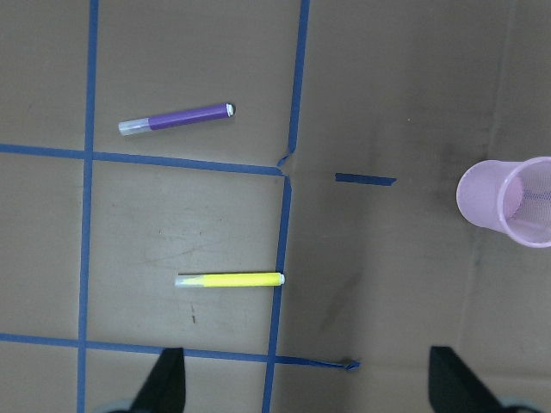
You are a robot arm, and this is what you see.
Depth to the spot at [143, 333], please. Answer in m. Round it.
Approximately 0.50 m.

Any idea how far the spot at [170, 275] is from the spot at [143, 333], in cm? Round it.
roughly 8 cm

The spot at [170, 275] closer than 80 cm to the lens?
Yep.

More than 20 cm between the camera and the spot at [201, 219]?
Yep.

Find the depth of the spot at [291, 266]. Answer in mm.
It's about 494 mm away.

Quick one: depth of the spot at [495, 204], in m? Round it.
I'd estimate 0.39 m.

